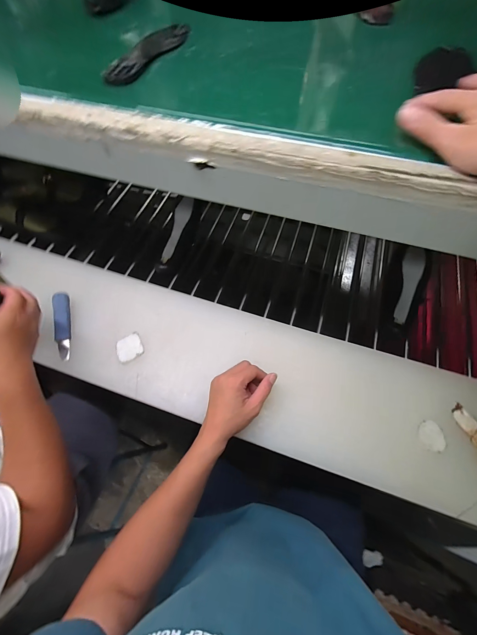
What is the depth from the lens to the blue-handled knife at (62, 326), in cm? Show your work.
Edge pixels: (60, 292), (64, 360)
True span across the line of sight ≈ 14.3 cm
Apparent span = √((64 - 60)² + (360 - 292)²) = 68 px
Focal length ≈ 260 px
Depth = focal length × true span / apparent span = 260 × 14.3 / 68 = 54.7 cm
